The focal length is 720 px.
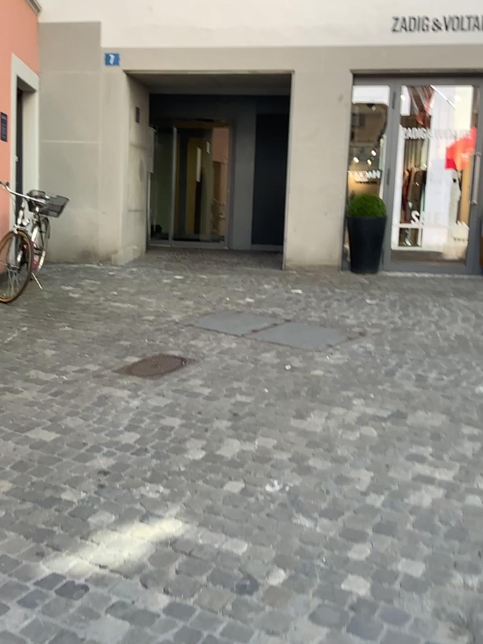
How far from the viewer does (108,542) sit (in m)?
2.62

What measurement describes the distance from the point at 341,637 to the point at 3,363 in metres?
3.23

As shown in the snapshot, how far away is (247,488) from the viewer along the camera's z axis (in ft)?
10.1

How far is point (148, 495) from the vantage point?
9.79 ft

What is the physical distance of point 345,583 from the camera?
2421 millimetres

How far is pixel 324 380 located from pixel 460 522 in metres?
1.76

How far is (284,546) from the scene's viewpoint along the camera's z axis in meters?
2.63

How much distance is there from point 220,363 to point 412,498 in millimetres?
2044

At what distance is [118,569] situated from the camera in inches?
96.9

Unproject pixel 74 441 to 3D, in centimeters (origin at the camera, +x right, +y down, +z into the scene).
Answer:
(-81, 58, 352)

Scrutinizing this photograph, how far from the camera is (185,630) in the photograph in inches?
85.3

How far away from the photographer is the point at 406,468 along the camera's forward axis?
328 centimetres

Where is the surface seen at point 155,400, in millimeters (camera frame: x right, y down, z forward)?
(-488, 445, 4102)

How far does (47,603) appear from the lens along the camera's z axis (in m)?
2.28

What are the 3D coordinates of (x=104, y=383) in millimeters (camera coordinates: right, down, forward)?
(-829, 374, 4373)
